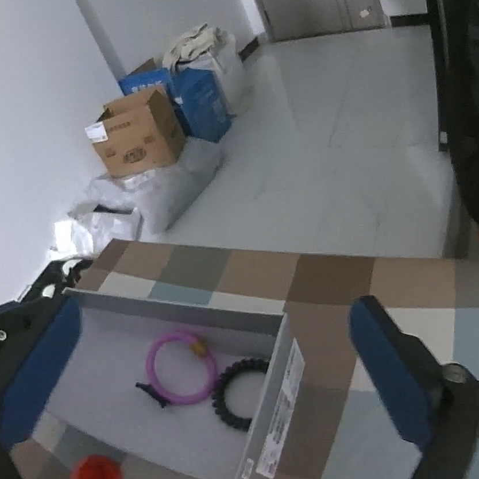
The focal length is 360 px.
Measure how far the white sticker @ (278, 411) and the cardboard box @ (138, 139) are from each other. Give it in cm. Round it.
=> approximately 102 centimetres
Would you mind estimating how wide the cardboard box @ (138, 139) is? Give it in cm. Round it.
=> approximately 30 centimetres
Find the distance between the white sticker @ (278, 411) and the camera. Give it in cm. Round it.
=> approximately 16 centimetres
